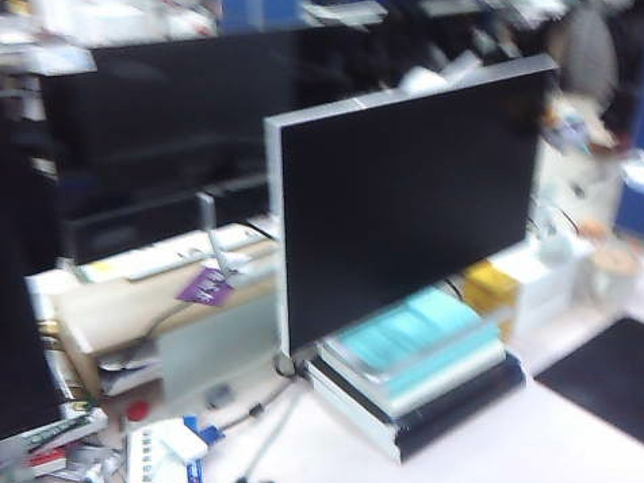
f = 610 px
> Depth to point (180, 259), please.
Its depth is about 115.2 centimetres.
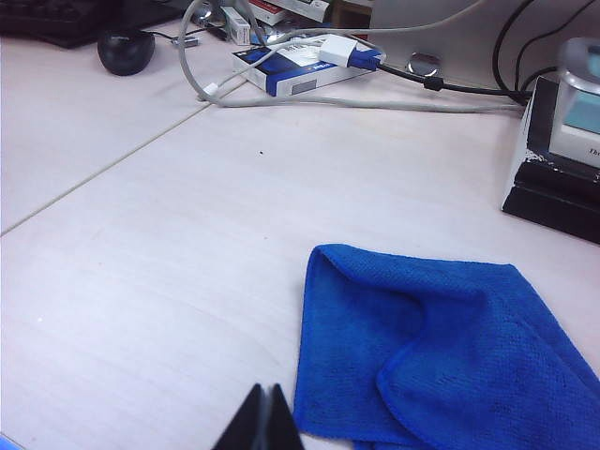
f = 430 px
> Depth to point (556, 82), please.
Its depth is about 48.4 centimetres.
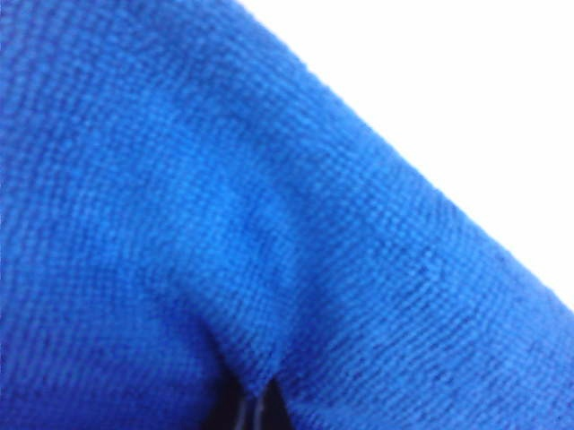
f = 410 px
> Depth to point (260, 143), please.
Its depth is about 8.2 centimetres.
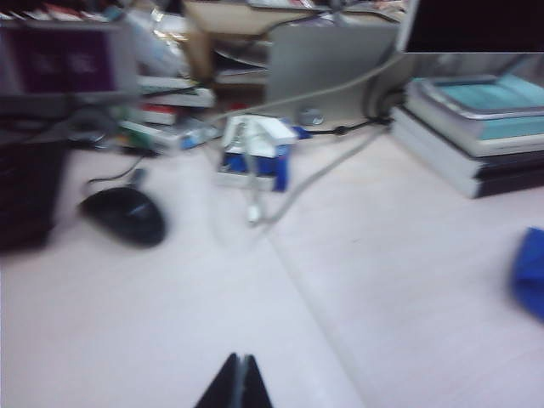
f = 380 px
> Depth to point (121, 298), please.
Its depth is about 36.6 centimetres.
